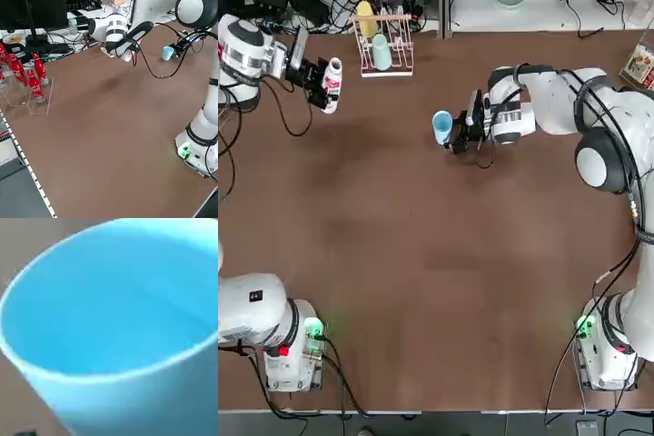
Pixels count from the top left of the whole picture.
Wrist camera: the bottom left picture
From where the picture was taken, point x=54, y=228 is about 36 centimeters away.
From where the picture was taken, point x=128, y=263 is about 16 centimeters away.
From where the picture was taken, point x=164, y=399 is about 11 centimeters away.
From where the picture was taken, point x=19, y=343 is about 14 centimeters away.
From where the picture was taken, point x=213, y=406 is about 12 centimeters away.
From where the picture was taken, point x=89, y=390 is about 11 centimeters away.
